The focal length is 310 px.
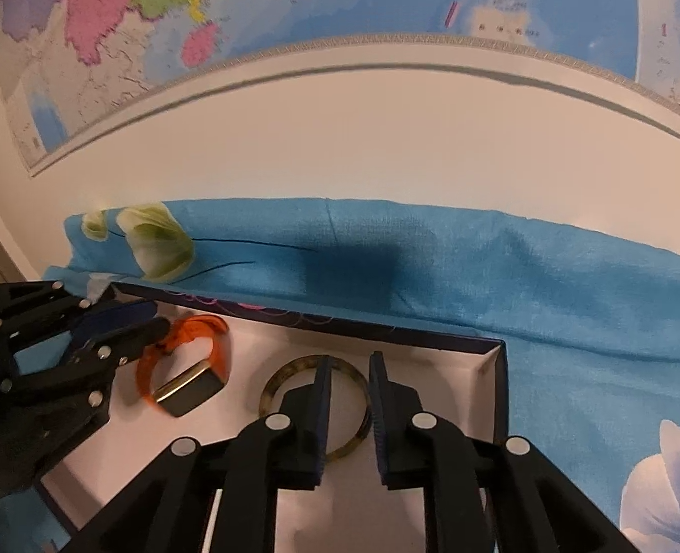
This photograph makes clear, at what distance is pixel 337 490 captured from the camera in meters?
0.122

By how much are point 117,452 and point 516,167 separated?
0.318m

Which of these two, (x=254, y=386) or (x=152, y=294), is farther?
(x=152, y=294)

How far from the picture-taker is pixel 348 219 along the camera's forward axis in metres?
0.206

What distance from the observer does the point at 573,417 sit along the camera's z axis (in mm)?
120

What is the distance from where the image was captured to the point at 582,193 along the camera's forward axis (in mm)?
150

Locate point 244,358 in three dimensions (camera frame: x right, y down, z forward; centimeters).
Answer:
(-6.0, 5.1, 18.1)

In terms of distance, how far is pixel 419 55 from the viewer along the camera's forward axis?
13.1cm

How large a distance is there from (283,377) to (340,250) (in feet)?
0.310

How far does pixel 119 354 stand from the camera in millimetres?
129

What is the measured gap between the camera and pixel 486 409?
13.2cm

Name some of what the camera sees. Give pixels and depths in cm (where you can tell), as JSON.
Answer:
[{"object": "bangle", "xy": [296, 376]}, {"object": "wall map", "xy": [296, 1]}, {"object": "blue cloth", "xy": [571, 292], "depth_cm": 17.0}]

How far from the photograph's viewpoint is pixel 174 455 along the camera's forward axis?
0.198ft

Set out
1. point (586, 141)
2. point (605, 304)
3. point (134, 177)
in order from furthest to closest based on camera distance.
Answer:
1. point (134, 177)
2. point (605, 304)
3. point (586, 141)

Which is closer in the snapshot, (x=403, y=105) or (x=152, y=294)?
(x=403, y=105)

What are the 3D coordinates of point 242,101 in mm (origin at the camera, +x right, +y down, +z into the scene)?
(-68, -121, 179)

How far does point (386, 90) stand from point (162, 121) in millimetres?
185

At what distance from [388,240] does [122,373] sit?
222 mm
